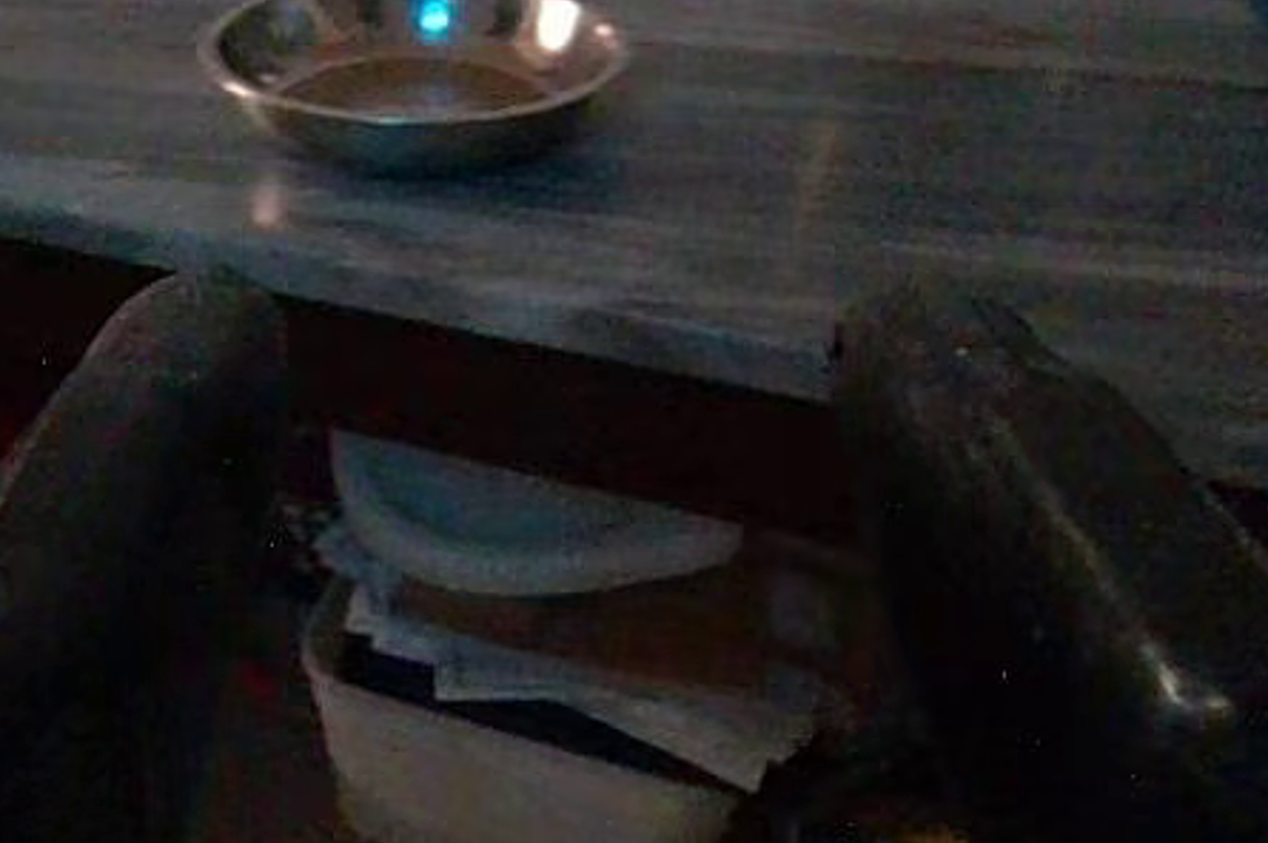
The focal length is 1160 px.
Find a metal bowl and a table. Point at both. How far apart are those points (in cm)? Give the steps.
Metal bowl: at (414, 72), depth ≈ 40.1 cm
Table: at (1044, 203), depth ≈ 34.6 cm
Offset in the image plane ≈ 19.8 cm
Depth offset = 40.1 - 34.6 = 5.5 cm
Straight-line distance = sqrt(offset in the image plane^2 + depth offset^2) = sqrt(19.8^2 + 5.5^2) = 20.5 cm
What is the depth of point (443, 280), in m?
0.302
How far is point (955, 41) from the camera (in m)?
0.472
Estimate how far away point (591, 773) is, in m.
0.716
